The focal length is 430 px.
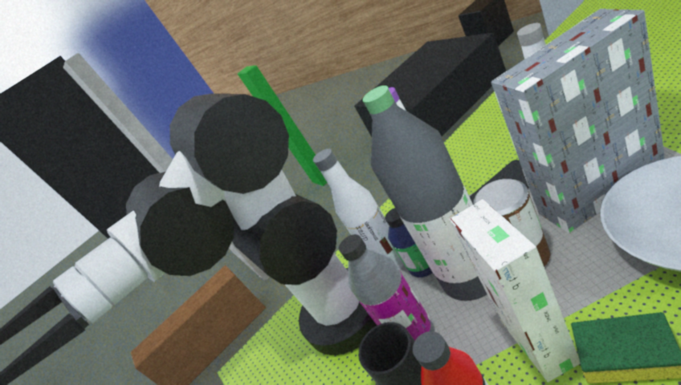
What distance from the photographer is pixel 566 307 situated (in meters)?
0.51

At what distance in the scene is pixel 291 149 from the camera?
8.675ft

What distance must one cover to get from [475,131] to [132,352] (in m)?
1.75

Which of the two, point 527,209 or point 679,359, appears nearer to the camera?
point 679,359

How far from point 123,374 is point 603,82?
2.50 m

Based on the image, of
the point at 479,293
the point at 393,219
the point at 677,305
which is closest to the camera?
the point at 677,305

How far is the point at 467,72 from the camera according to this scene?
2.45 meters

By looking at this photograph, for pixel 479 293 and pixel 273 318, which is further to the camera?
pixel 273 318

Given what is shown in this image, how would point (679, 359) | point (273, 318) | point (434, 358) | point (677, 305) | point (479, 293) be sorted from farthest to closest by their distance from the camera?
point (273, 318) > point (479, 293) > point (677, 305) > point (679, 359) > point (434, 358)

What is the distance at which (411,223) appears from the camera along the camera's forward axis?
0.52 metres

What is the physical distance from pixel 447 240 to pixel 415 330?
12.4 cm

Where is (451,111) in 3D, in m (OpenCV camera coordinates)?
(0.634, -0.465, 2.437)

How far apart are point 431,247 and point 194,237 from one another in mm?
289

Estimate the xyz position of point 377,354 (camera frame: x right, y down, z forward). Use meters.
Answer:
(0.046, 0.203, 0.536)

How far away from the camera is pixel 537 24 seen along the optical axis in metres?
0.58

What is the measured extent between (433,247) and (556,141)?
195 millimetres

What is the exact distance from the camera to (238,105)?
45.5 cm

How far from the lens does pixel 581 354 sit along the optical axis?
43.5cm

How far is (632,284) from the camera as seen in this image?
1.610 feet

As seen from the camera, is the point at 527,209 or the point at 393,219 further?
the point at 393,219

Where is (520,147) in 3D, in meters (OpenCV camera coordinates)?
(0.235, -0.059, 0.558)

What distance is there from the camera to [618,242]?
0.49m

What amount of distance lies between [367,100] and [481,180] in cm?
38.4
